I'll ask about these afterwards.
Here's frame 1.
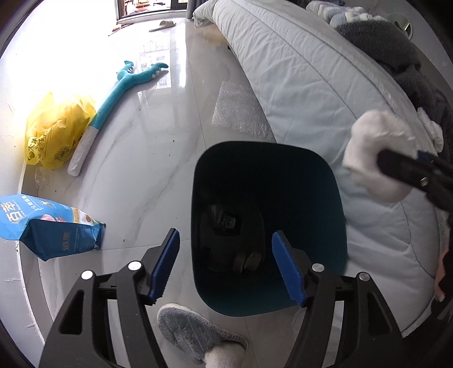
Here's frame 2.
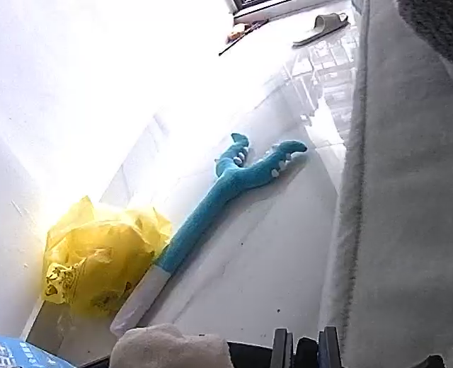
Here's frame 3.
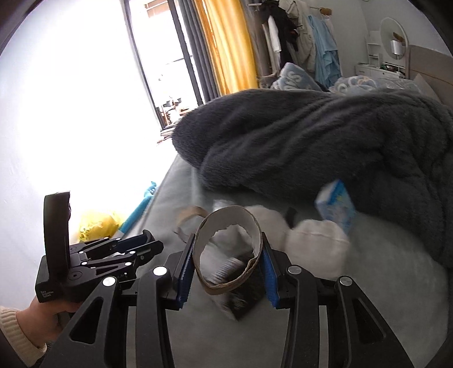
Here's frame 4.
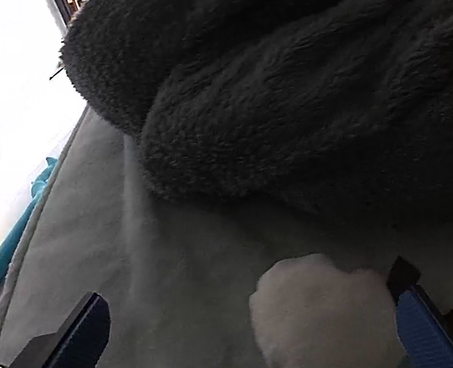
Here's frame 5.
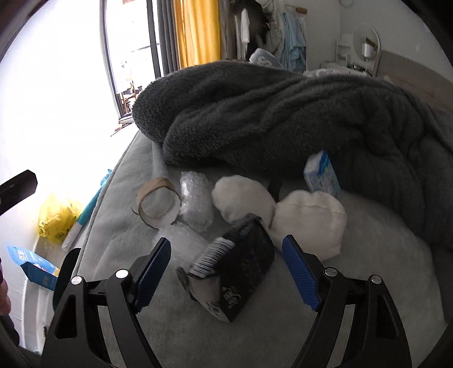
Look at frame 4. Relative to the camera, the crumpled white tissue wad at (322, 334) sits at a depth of 127 millimeters.
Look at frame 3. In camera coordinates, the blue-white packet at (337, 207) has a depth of 183 millimeters.
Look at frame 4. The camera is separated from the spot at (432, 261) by 180 millimeters.
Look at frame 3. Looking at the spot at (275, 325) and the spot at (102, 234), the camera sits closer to the spot at (275, 325).
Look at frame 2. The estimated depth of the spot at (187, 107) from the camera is 1680 millimeters.
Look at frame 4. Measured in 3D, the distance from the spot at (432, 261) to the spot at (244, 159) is 111 millimeters.
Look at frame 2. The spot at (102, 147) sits 1301 millimeters from the camera.
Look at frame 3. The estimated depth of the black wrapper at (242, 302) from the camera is 131 millimeters.
